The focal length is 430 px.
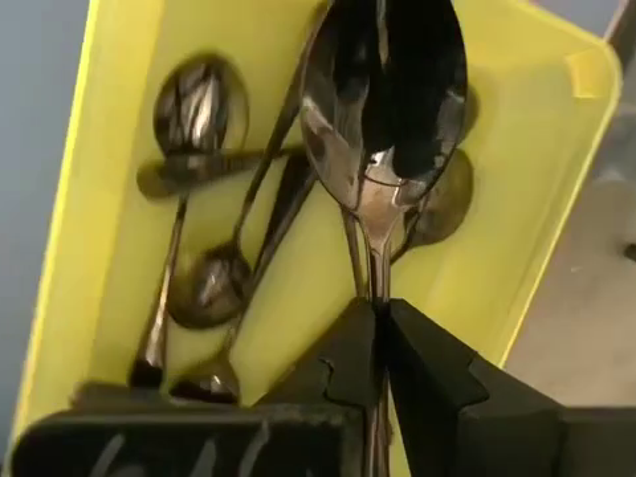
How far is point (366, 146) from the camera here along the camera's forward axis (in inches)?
3.78

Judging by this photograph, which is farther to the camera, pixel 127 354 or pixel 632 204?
pixel 632 204

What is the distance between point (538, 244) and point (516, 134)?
0.197ft

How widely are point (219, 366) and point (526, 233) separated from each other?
0.171 metres

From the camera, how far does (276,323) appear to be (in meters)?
0.236

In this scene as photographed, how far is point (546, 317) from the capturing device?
4.456ft

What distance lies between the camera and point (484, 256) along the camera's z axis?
0.744 ft

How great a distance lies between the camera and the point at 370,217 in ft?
0.321

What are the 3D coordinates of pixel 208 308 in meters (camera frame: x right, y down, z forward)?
(-0.054, 0.034, 0.214)

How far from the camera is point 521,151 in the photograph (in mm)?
211

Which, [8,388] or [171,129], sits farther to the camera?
[8,388]

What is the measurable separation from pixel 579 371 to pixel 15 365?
5.594ft

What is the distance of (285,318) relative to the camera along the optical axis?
237 mm

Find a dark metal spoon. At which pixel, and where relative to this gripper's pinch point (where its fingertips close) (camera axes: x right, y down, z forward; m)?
(380, 106), offset (-0.002, -0.049, -0.014)

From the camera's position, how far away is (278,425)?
35 mm

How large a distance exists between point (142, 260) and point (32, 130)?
2.81 inches

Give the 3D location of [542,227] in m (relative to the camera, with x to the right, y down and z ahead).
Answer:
(0.105, -0.005, 0.194)

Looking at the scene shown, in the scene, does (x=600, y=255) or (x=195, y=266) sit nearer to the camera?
(x=195, y=266)
